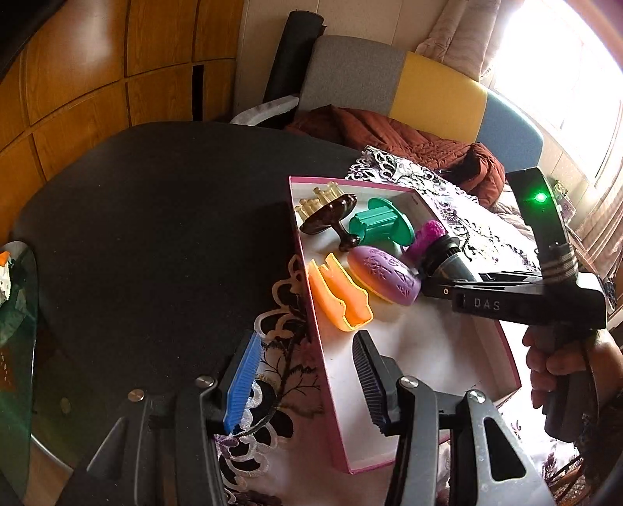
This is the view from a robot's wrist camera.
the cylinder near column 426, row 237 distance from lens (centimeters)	24.1
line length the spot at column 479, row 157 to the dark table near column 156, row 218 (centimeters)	87.0
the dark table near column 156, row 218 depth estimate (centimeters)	24.5
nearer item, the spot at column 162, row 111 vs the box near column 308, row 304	box near column 308, row 304
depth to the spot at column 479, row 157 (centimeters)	56.2
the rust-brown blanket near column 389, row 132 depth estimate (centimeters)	65.2
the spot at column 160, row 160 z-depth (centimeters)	33.8
